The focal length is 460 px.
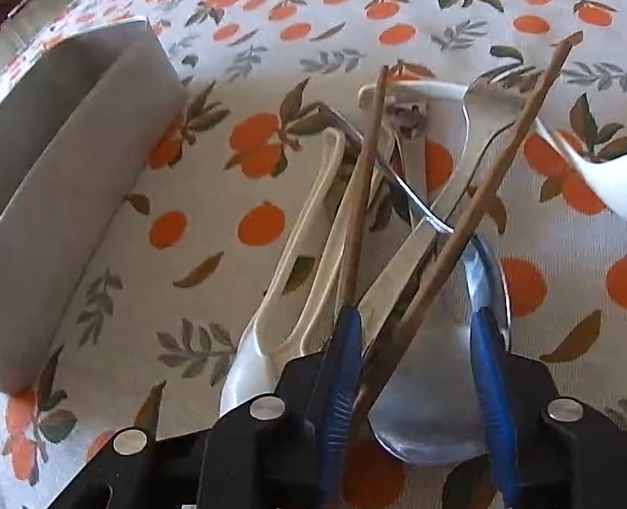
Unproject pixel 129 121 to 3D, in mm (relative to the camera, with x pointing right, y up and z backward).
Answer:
(-100, 66, -221)

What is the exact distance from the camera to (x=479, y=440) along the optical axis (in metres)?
0.11

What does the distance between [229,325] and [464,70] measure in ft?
0.52

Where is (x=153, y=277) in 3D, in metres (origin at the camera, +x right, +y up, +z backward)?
(-0.070, -0.011, -0.192)

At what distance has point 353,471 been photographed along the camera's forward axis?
12.6 cm

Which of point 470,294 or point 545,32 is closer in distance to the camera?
point 470,294

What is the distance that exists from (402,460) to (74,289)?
0.554ft

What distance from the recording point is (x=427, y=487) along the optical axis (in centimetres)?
11.7

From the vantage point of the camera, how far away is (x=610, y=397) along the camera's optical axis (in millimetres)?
110

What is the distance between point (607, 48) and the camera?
0.18 m

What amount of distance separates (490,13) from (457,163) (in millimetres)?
122

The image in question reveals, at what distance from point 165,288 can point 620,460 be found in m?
0.17

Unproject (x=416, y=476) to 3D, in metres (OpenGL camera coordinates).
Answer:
(0.026, -0.065, -0.119)

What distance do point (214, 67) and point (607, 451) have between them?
28.5 cm

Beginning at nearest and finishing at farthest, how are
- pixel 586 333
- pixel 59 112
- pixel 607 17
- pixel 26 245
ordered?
pixel 586 333
pixel 26 245
pixel 607 17
pixel 59 112

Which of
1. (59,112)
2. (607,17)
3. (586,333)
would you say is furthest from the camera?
(59,112)

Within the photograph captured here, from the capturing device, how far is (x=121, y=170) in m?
0.22

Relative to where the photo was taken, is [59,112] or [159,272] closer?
[159,272]

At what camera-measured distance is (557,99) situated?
0.17 m

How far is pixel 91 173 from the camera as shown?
0.20m

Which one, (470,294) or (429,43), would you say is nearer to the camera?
(470,294)

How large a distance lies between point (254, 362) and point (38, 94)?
0.26 meters

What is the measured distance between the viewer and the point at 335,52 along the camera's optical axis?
24.1 cm
